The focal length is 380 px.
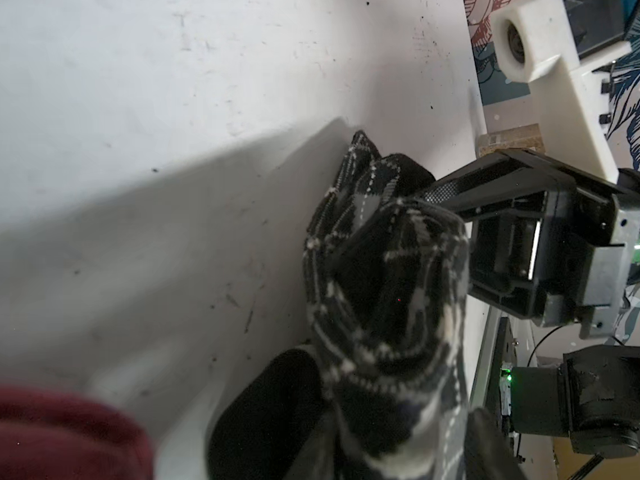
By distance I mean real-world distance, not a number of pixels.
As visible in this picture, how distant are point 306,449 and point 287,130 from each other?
10.4cm

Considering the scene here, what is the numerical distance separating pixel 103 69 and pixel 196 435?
3.60 inches

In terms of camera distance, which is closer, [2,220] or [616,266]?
[2,220]

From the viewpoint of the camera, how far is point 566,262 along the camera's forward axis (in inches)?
5.94

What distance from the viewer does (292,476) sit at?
0.08 meters

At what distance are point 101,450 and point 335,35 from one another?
17.1cm

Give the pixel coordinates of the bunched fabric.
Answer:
(391,326)

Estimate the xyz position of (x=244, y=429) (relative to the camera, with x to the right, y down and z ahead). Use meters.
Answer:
(-0.020, 0.051, 0.123)

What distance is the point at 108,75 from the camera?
10.0 cm

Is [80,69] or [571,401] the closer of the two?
[80,69]

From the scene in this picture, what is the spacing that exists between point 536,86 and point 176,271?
6.41 inches

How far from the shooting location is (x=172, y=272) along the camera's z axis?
0.372 ft

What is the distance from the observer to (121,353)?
104 millimetres

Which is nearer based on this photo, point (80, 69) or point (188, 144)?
point (80, 69)

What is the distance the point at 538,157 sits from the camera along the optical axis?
6.90 inches

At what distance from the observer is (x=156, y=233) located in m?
0.11

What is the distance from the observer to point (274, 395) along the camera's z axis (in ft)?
0.43

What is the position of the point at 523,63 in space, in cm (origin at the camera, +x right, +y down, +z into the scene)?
(9.2, -7.5, 15.2)
